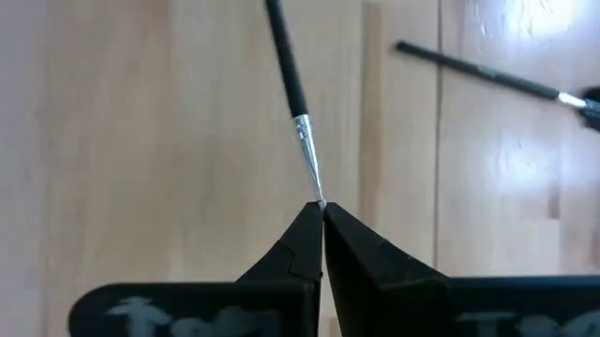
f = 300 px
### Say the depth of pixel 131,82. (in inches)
About 4.9 inches

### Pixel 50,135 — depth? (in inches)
About 4.6 inches

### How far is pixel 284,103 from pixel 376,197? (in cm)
About 6.4 centimetres

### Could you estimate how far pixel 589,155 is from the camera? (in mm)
About 185 millimetres

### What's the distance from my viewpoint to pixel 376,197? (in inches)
About 5.9 inches

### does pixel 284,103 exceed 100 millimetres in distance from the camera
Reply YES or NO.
YES

